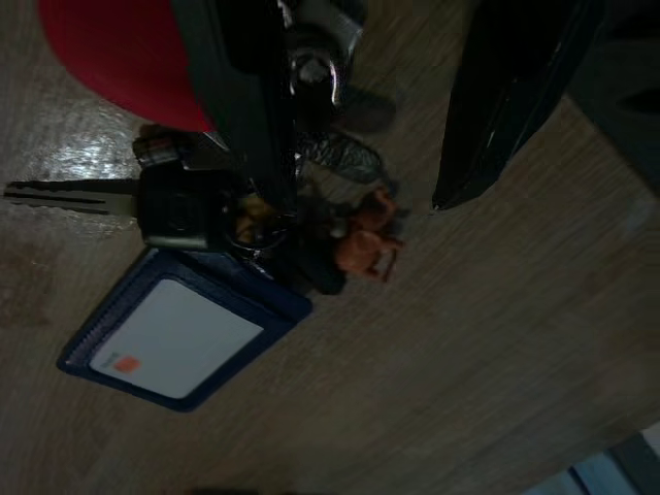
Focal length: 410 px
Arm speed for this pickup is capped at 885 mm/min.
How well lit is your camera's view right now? The view is quite dark, with only a dim patch of light reflecting off the surface at the left.
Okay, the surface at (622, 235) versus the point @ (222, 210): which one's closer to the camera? The point @ (222, 210).
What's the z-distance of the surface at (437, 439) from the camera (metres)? Around 0.321 meters.
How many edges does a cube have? 12 edges
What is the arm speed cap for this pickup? 885 mm/min
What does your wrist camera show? Two dark gripper fingers reach over a wooden surface where a bunch of items lies, including a key, a blue card holder, a small orange figurine and a red rounded object.
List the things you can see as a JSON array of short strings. ["key with a black head", "blue card holder with a white card", "small orange figurine", "red rounded object", "metal rings and clips", "dark gripper fingers", "wooden surface"]
